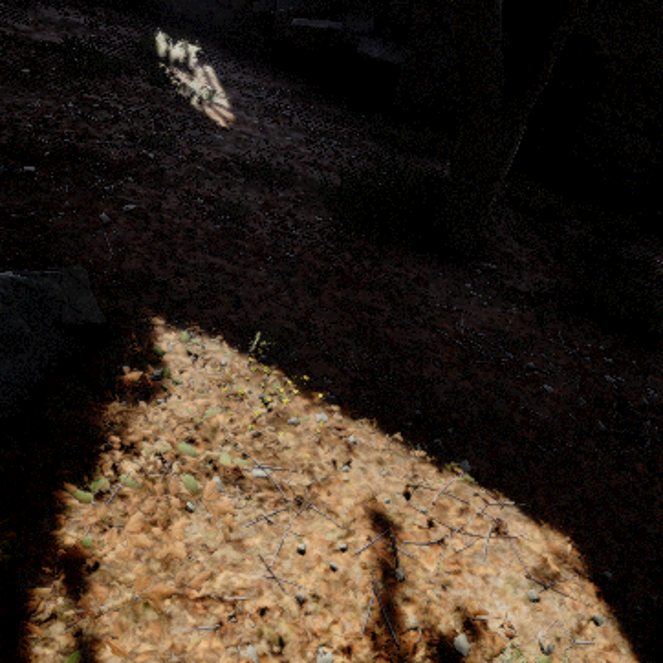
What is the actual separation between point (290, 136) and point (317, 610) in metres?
6.75

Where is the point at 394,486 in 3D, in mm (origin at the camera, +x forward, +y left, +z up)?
(3383, -359, -901)

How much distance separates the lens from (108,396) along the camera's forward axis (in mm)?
3199

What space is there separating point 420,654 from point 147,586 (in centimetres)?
124

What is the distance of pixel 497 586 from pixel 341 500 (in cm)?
91

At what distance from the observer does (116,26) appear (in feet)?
32.9

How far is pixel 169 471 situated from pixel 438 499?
5.09 feet

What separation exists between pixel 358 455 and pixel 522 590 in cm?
113

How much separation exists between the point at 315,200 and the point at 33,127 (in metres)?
2.95

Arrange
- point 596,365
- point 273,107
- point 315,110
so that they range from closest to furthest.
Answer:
1. point 596,365
2. point 273,107
3. point 315,110

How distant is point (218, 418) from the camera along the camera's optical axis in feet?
11.1

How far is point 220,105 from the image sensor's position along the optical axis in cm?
830

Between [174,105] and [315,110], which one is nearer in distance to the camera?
[174,105]

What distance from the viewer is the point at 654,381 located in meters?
5.42

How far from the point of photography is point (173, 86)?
8.35 metres

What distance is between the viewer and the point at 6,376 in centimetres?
301

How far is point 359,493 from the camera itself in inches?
127

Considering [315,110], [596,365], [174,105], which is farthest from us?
[315,110]

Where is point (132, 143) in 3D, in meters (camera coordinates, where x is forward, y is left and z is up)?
(6.24, 2.12, 1.99)

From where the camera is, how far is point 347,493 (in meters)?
3.23

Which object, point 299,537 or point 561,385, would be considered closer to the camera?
point 299,537

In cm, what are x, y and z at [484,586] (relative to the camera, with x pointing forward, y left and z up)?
(300, -78, -132)

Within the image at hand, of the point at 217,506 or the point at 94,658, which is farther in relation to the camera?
the point at 217,506
